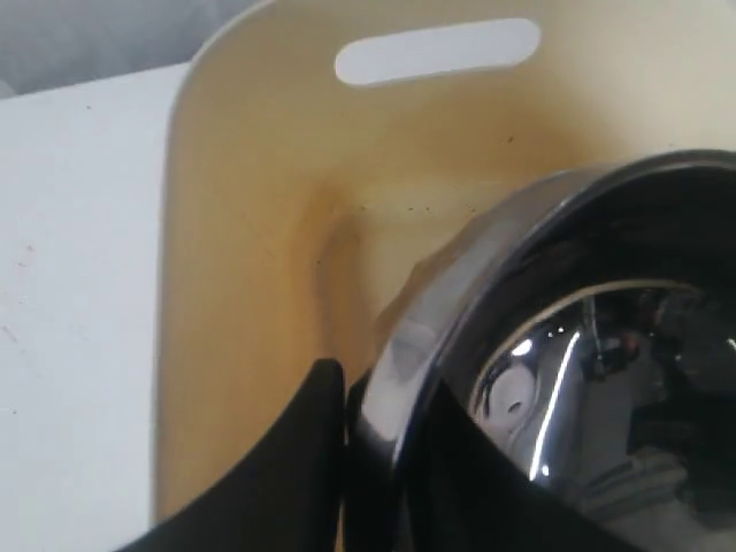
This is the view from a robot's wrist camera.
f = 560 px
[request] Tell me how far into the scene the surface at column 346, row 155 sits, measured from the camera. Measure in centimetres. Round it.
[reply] 27 centimetres.
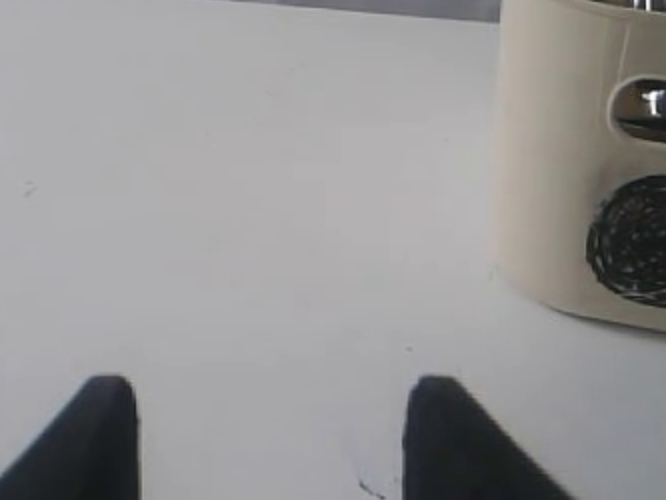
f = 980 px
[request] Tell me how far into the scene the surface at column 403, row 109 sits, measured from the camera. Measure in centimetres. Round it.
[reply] 63 centimetres.
